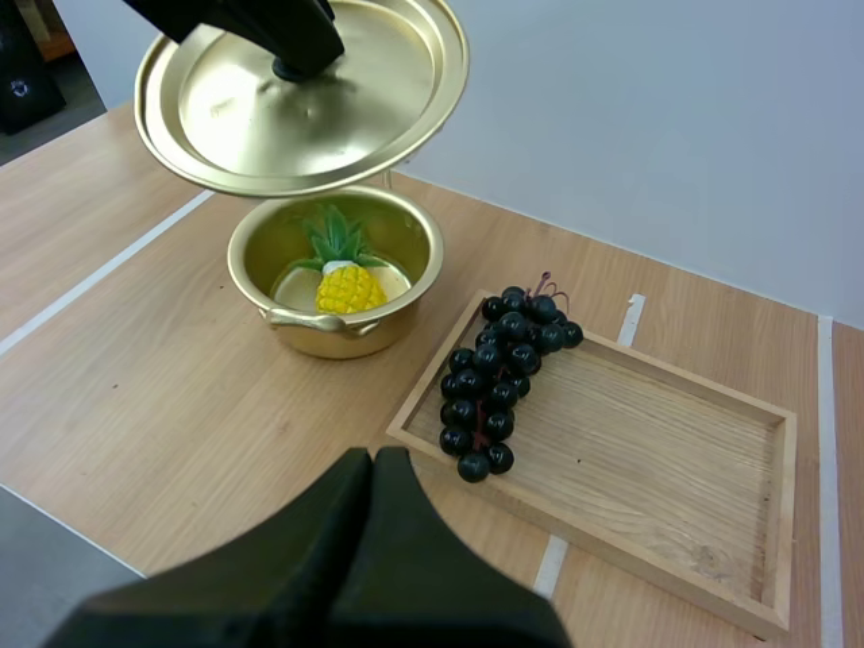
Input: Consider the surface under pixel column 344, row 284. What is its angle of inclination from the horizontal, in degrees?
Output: 8
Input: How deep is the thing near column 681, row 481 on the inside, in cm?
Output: 1.7
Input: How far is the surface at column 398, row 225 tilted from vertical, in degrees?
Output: 10
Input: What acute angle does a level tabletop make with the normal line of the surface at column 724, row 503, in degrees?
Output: 90
